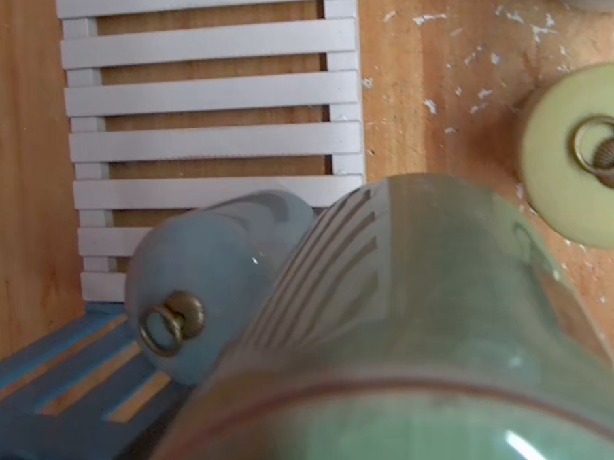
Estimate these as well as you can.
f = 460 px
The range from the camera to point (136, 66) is 35 cm.
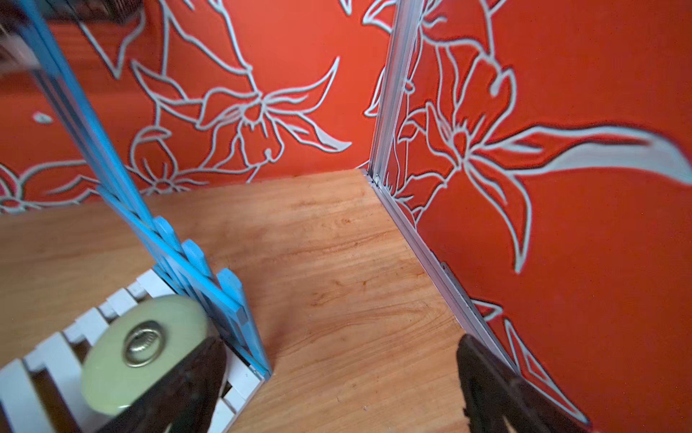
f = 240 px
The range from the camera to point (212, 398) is 9 cm.
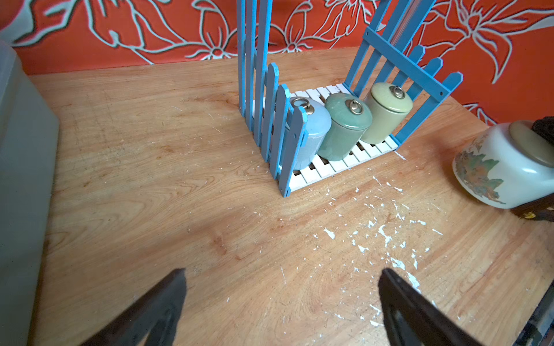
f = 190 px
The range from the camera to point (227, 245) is 27 cm.
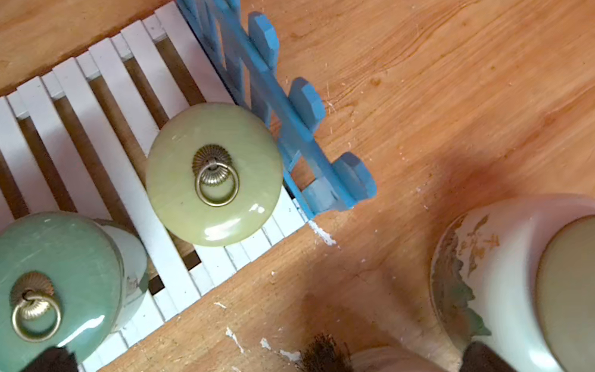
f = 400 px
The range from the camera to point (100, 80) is 33 cm.
